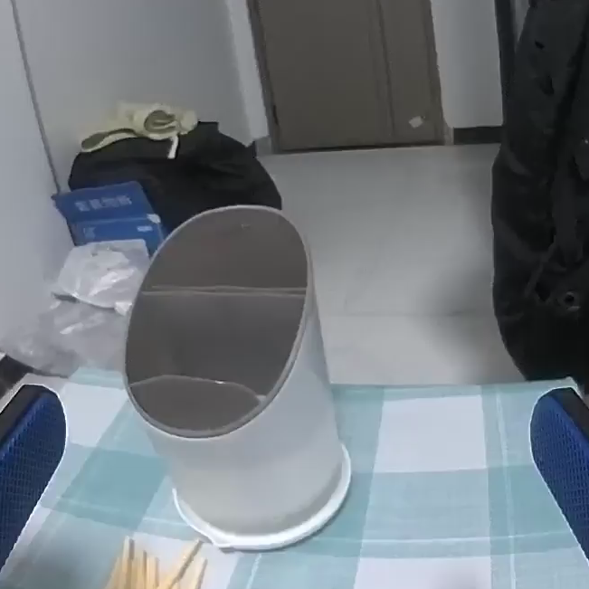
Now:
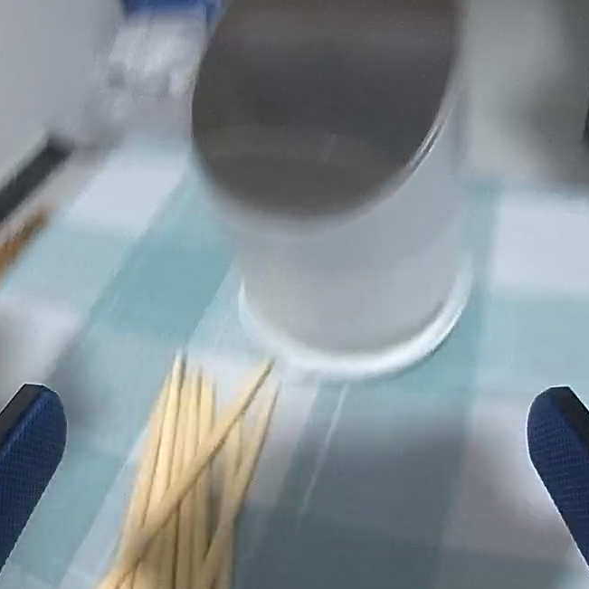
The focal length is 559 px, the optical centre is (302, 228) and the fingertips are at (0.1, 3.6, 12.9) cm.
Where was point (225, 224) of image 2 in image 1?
[158, 441]
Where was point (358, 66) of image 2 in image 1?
[243, 318]
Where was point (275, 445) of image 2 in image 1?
out of view
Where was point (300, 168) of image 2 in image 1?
[205, 396]
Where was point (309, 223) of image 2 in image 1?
[211, 434]
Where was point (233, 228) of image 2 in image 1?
[164, 444]
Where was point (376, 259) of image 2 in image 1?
[271, 456]
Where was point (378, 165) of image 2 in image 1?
[260, 386]
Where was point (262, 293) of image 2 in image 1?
[191, 490]
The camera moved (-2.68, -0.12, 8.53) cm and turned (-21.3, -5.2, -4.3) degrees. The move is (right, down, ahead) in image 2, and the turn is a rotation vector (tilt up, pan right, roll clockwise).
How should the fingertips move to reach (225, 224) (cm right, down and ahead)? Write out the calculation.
Match in image 1: (158, 441)
Lens distortion: too large to triangulate
Depth ≈ 20.6 cm
Right of the camera = (x - centre x) * depth / focal length = (225 - 302) * 20.6 / 559 = -2.8 cm
Down from the camera = (y - centre y) * depth / focal length = (224 - 228) * 20.6 / 559 = -0.1 cm
Offset = (right, down, depth) - fingertips = (-2.8, -0.1, 20.6) - (0.1, 3.6, 12.9) = (-2.9, -3.7, 7.7) cm
Between the fingers? no
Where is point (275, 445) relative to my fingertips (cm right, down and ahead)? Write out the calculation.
Match in image 1: out of view, so can't triangulate
Depth ≈ 23.3 cm
Right of the camera ≈ -1.2 cm
Down from the camera ≈ 9.5 cm
Offset = (right, down, depth) - fingertips = (-1.2, 9.5, 23.3) - (0.1, 3.6, 12.9) = (-1.3, 5.9, 10.4) cm
Between the fingers? no
